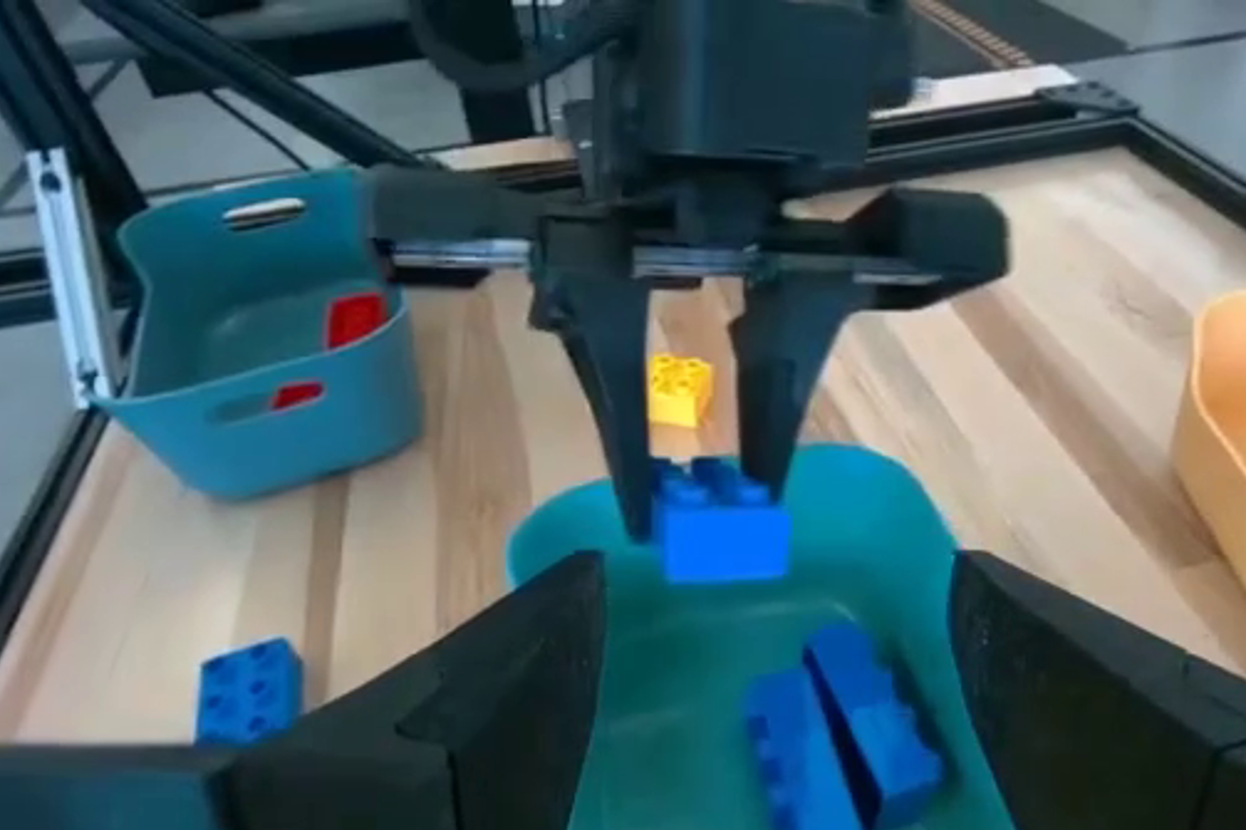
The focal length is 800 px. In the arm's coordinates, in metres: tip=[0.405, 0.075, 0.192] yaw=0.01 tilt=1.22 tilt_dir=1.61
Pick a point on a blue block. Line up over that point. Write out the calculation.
Blue block: pixel (811, 813)
Where the gripper would land: below the image
Offset right in the image ≈ 0.006 m
Offset up in the image ≈ 0.043 m
Image right, in the arm's axes = (cos(yaw), sin(yaw)) = (cos(0.01), sin(0.01)) = (1.000, 0.010)
Image up, in the arm's axes = (-sin(yaw), cos(yaw)) = (-0.010, 1.000)
Move = offset right × image right + offset up × image up = 0.006 × (1.000, 0.010) + 0.043 × (-0.010, 1.000) = (0.006, 0.043) m
Target = tip + move = (0.405, 0.075) + (0.006, 0.043) = (0.411, 0.118) m
Length of the move = √(0.006² + 0.043²) = 0.043 m
Lined up before the move (within 0.02 m)? 0.043 ≥ 0.02, so no
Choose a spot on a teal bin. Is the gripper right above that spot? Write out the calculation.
Teal bin: pixel (273, 397)
Where the gripper would land: below the image
Offset right in the image ≈ -0.218 m
Offset up in the image ≈ 0.219 m
Image right, in the arm's axes = (cos(yaw), sin(yaw)) = (cos(0.01), sin(0.01)) = (1.000, 0.010)
Image up, in the arm's axes = (-sin(yaw), cos(yaw)) = (-0.010, 1.000)
Move = offset right × image right + offset up × image up = -0.218 × (1.000, 0.010) + 0.219 × (-0.010, 1.000) = (-0.220, 0.217) m
Target = tip + move = (0.405, 0.075) + (-0.220, 0.217) = (0.185, 0.292) m
Length of the move = √((-0.220)² + 0.217²) = 0.309 m
Lined up (within 0.02 m)? 0.309 ≥ 0.02, so no
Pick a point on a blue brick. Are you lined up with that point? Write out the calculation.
Blue brick: pixel (888, 759)
Where the gripper would land: below the image
Offset right in the image ≈ 0.033 m
Offset up in the image ≈ 0.060 m
Image right, in the arm's axes = (cos(yaw), sin(yaw)) = (cos(0.01), sin(0.01)) = (1.000, 0.010)
Image up, in the arm's axes = (-sin(yaw), cos(yaw)) = (-0.010, 1.000)
Move = offset right × image right + offset up × image up = 0.033 × (1.000, 0.010) + 0.060 × (-0.010, 1.000) = (0.032, 0.060) m
Target = tip + move = (0.405, 0.075) + (0.032, 0.060) = (0.437, 0.135) m
Length of the move = √(0.032² + 0.060²) = 0.068 m
Lined up (within 0.02 m)? 0.068 ≥ 0.02, so no
